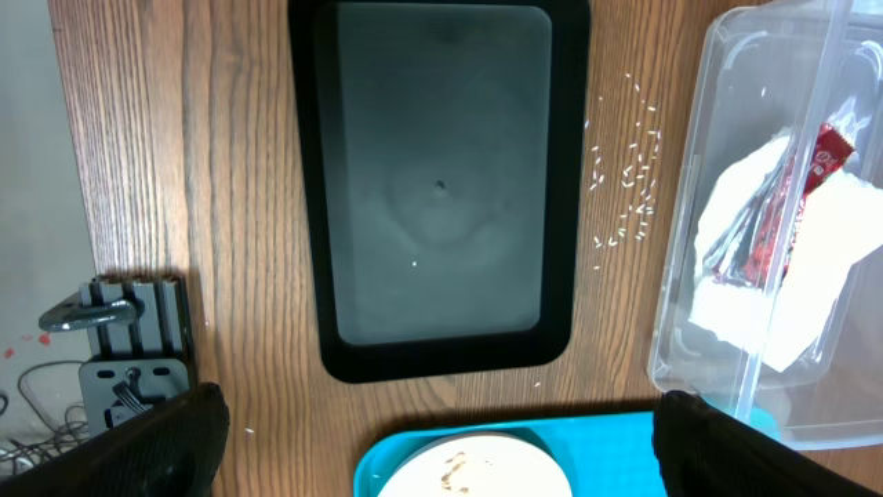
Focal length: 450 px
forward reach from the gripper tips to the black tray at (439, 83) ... 264 mm
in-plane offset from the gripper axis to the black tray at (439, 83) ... 3 mm left; 38 mm up
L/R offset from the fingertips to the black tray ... 3 mm left
